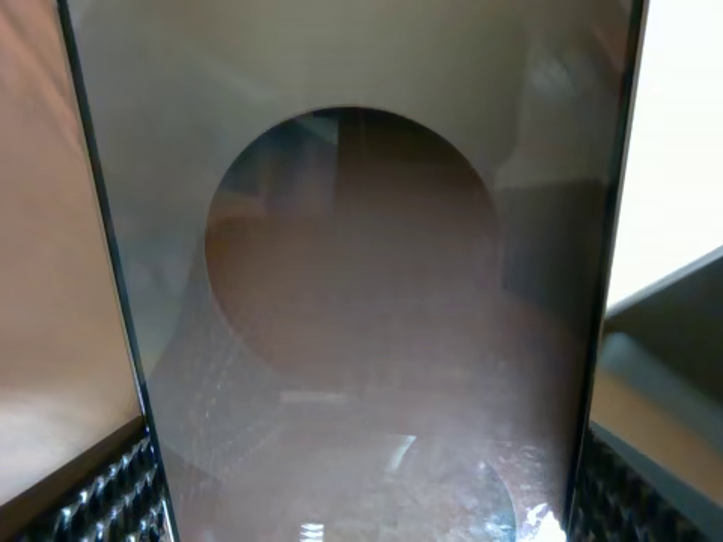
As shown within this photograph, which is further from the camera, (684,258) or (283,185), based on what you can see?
(684,258)

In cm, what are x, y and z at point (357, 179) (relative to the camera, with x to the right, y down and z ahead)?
(-0.1, -1.4, 7.6)

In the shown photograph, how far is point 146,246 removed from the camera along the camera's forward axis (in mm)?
82

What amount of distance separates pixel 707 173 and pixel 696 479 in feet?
2.223

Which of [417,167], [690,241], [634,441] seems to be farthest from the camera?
[634,441]

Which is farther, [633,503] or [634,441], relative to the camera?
[634,441]

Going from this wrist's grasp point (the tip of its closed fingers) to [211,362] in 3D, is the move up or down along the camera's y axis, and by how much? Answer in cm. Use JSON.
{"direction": "up", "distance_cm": 1.8}

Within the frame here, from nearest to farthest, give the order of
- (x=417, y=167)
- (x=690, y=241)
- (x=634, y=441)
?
1. (x=417, y=167)
2. (x=690, y=241)
3. (x=634, y=441)

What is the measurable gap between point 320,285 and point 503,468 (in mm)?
49

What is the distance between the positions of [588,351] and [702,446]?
1.023m

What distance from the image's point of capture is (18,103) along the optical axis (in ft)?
0.734

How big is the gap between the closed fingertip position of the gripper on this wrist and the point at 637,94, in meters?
0.458

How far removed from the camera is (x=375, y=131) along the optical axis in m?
0.074

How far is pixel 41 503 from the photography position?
65 millimetres

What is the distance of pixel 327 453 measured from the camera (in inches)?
3.61

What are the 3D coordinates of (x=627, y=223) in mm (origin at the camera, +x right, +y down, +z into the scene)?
(323, -58, 581)

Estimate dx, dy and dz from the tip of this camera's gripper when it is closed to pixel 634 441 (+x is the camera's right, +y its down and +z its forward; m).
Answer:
(0.508, 0.286, 0.795)

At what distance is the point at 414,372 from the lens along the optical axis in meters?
0.085

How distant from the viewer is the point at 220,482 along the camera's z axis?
0.311 feet

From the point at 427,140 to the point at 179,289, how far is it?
0.048m

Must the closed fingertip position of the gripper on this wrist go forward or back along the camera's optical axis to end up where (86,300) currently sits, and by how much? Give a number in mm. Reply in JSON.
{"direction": "forward", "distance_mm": 262}

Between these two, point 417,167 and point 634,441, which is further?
point 634,441

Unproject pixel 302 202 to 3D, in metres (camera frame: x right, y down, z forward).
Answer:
(-0.009, -0.011, 0.078)

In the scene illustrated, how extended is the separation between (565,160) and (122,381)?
20.05 inches

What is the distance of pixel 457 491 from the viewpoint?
92 mm

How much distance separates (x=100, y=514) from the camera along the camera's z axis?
0.077 metres
